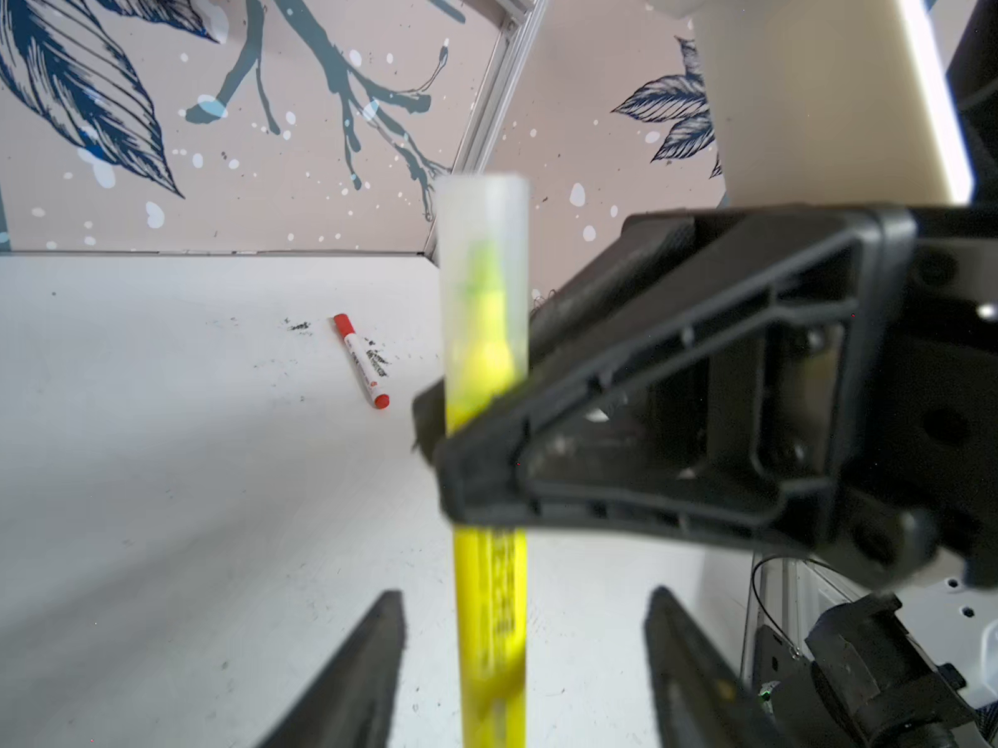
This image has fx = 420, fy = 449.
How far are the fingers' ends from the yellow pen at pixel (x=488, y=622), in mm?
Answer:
roughly 9 millimeters
